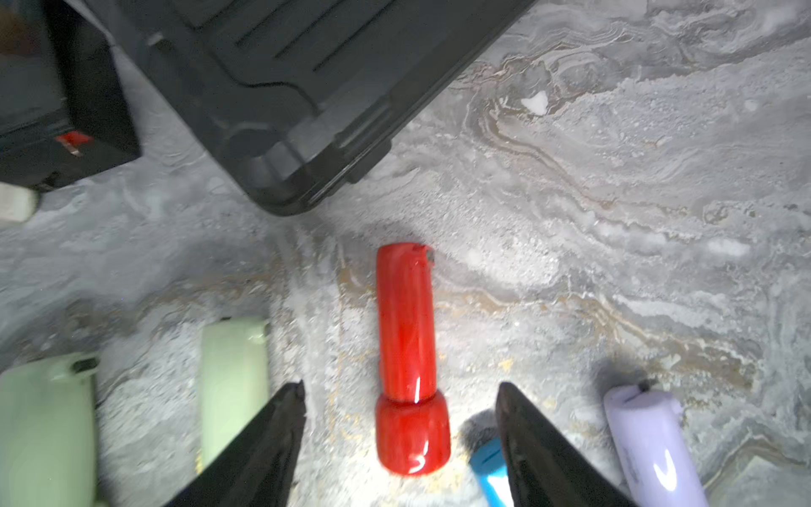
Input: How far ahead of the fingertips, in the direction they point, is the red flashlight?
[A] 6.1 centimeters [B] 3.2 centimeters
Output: A
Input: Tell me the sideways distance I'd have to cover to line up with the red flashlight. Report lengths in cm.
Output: right by 0.4 centimeters
